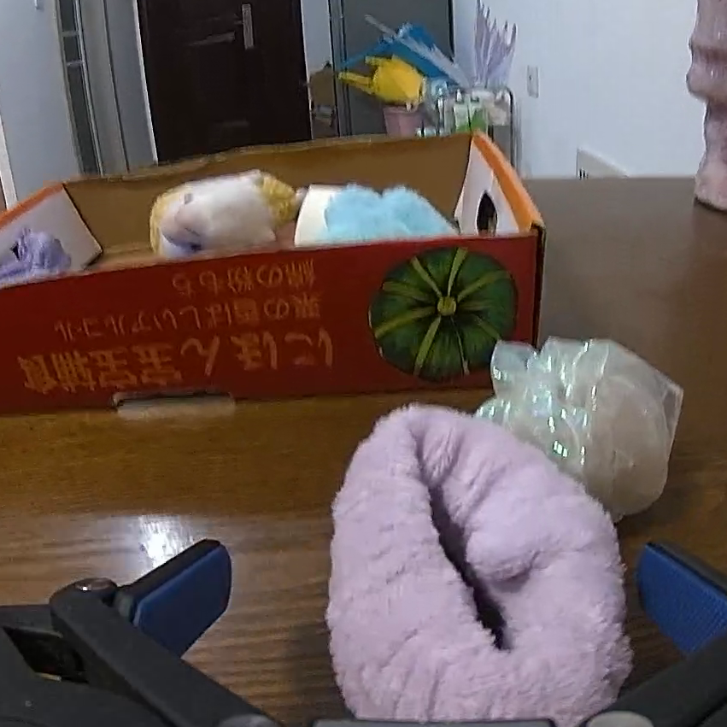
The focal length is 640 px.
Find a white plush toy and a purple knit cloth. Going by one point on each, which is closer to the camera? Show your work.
White plush toy: at (232, 213), depth ≈ 32.3 cm
Purple knit cloth: at (522, 529), depth ≈ 12.9 cm
Comparison: 12.9 < 32.3
Closer: purple knit cloth
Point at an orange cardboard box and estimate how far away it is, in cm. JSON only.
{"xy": [370, 317], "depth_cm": 25.1}
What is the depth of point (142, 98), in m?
3.956
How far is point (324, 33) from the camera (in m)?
4.013
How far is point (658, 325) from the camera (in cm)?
32.2
